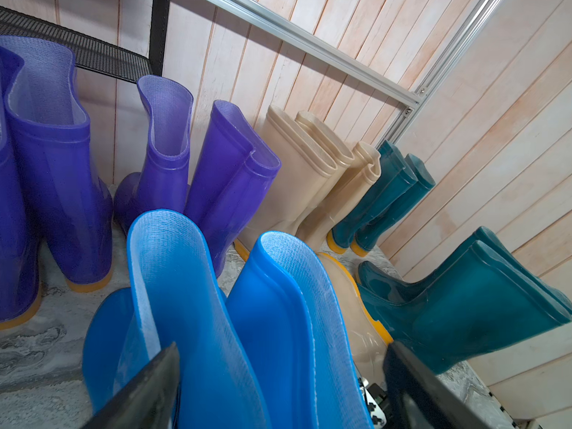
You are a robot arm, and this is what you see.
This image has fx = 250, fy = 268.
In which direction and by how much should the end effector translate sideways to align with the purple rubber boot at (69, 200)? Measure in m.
0.201 m left.
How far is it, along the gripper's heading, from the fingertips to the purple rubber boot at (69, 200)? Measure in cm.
15.1 cm.
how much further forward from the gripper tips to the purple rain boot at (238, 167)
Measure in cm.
23.9 cm.
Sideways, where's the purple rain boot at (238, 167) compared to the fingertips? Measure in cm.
5.5 cm left.
